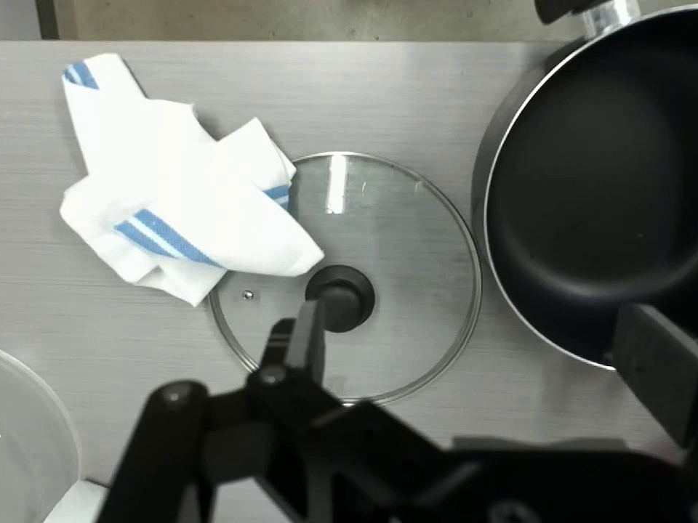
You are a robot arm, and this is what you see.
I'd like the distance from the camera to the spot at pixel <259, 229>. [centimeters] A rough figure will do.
39
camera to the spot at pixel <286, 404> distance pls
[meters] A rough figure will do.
0.11
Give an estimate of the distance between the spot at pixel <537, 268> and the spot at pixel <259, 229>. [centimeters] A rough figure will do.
24
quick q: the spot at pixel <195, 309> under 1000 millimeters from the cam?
Yes
